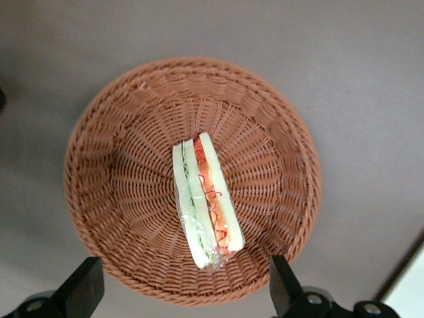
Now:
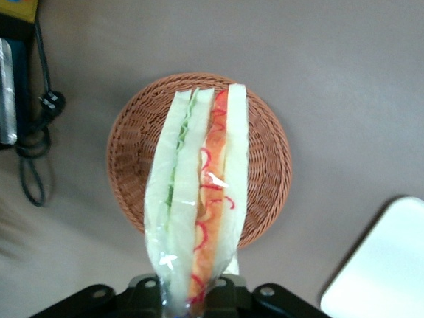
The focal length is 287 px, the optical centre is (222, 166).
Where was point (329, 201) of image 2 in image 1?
[359, 226]
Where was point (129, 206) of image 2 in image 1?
[97, 243]
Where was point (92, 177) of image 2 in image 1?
[46, 201]
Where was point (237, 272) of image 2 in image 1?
moved
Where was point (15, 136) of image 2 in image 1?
out of view
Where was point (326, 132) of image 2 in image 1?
[357, 138]
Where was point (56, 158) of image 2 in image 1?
out of view
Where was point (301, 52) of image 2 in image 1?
[327, 34]
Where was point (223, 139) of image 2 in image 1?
moved
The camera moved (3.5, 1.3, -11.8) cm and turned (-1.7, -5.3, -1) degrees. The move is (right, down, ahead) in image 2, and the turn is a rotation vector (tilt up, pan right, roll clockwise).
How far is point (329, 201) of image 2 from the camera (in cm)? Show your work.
Same point in image 1: (359, 226)
Lens distortion: small
Corrected for the turn = (359, 226) rotated by (1.7, 5.3, 1) degrees = (391, 223)
Disparity in x = 391 − 329 = 62 px
Pixels from centre = 391 − 222 = 169 px
Depth = (focal length × move right − pixels from centre × move ahead) / disparity = (287 × 3.5 − 169 × (-11.8)) / 62 = (1004.5 − (-1994.2)) / 62 = 2998.7 / 62 = 48.4 cm
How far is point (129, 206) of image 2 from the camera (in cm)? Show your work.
Same point in image 1: (97, 243)
Lens distortion: small
Corrected for the turn = (97, 243) rotated by (1.7, 5.3, 1) degrees = (127, 230)
Disparity in y = 230 − 206 = 24 px
Pixels from centre = 230 − 166 = 64 px
Depth = (focal length × move down − pixels from centre × move ahead) / disparity = (287 × 1.3 − 64 × (-11.8)) / 24 = (373.1 − (-755.2)) / 24 = 1128.3 / 24 = 47.0 cm
